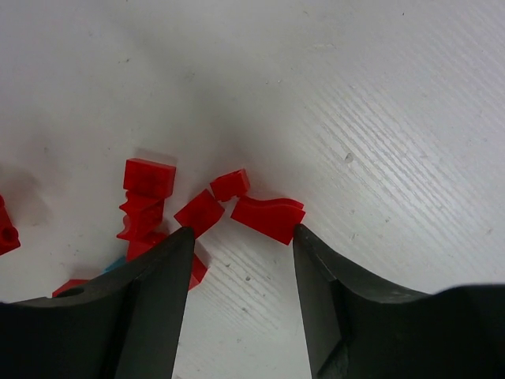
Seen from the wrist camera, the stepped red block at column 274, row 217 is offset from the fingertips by 1.5 cm right.
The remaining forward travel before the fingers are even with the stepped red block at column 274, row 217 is 0.8 cm.
